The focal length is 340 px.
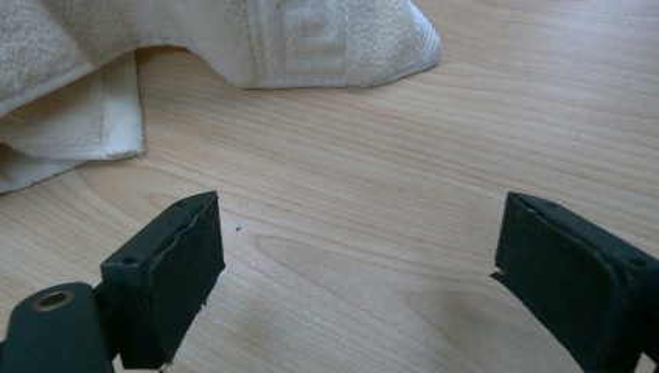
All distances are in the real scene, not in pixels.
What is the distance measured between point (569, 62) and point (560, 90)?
0.079ft

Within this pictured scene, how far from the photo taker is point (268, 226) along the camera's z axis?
125 millimetres

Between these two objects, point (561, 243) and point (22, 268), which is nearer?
point (561, 243)

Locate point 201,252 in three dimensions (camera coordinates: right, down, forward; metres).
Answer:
(-0.029, 0.015, 0.078)

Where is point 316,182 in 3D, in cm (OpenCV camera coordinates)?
(-0.5, -0.2, 13.5)

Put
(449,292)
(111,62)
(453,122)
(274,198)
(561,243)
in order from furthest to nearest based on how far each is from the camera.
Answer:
(111,62), (453,122), (274,198), (449,292), (561,243)

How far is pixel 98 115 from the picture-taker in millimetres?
157

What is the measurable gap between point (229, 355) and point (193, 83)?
129 mm

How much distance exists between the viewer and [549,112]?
0.154 m

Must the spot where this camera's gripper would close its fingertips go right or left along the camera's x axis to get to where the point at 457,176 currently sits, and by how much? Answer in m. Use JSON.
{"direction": "right", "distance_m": 0.043}

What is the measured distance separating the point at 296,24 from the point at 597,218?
0.141 metres

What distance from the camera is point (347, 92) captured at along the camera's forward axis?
16.3cm

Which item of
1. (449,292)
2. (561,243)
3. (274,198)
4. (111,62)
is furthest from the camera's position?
(111,62)

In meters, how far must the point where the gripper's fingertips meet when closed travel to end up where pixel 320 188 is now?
0.025

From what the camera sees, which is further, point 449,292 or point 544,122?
point 544,122

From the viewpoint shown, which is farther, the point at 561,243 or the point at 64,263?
the point at 64,263

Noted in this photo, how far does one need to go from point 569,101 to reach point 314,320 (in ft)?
0.502

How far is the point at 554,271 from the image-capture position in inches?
2.92

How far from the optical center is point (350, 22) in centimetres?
14.5

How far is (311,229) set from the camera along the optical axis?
0.407 ft

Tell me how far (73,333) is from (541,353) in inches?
4.62

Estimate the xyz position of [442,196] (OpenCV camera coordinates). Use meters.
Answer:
(0.044, 0.004, 0.131)

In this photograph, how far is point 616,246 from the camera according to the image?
0.064 m

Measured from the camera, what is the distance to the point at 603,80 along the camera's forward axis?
16.6 cm

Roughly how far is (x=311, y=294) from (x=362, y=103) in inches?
3.59

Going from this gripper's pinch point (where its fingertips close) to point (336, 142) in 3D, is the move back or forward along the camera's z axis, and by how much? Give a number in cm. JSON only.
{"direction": "forward", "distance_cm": 3.4}

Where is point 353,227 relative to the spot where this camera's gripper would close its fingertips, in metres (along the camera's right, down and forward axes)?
(0.000, 0.007, 0.012)
